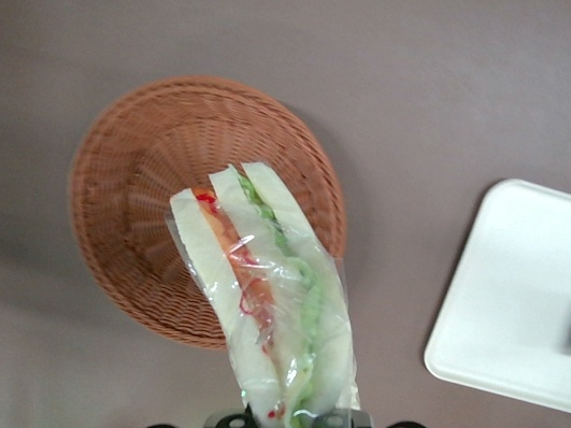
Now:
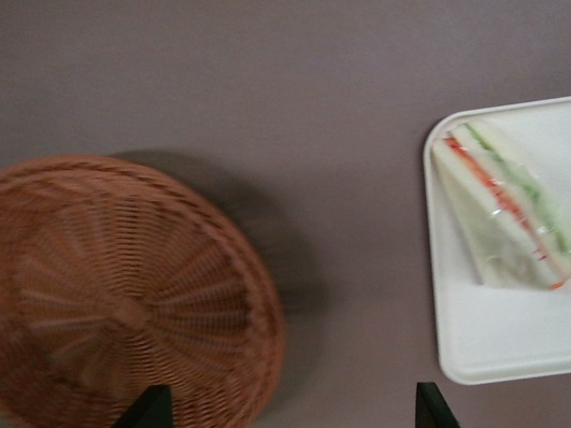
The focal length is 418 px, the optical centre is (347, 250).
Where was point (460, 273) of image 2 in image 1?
[468, 293]
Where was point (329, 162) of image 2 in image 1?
[416, 174]
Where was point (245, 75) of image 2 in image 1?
[389, 88]
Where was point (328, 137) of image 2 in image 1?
[424, 156]
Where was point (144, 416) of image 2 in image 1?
on the gripper
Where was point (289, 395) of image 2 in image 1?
hidden
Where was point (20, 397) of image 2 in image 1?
[101, 247]
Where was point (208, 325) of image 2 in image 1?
hidden
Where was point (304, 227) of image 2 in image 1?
[375, 212]
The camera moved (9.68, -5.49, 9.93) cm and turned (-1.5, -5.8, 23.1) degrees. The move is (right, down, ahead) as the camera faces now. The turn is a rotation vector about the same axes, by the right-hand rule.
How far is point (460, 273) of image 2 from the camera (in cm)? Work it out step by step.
In image 1: (468, 293)
Lens distortion: small
With the camera's turn undone = (468, 293) rotated by (1.5, 5.8, -23.1) degrees = (520, 222)
Parallax in x = 520 - 460 = 60 px
Pixels from centre = 520 - 347 = 173 px
Depth = (focal length · move right - pixels from centre · move ahead) / parallax = (418 · 9.68 - 173 · 9.93) / 60 = (4046.24 - 1717.89) / 60 = 2328.35 / 60 = 38.8 cm
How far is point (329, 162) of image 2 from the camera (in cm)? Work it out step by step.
In image 1: (416, 174)
Lens distortion: small
With the camera's turn undone = (416, 174) rotated by (1.5, 5.8, -23.1) degrees = (421, 131)
Parallax in x = 421 - 329 = 92 px
Pixels from centre = 421 - 347 = 74 px
Depth = (focal length · move right - pixels from centre · move ahead) / parallax = (418 · 9.68 - 74 · 9.93) / 92 = (4046.24 - 734.82) / 92 = 3311.42 / 92 = 36.0 cm
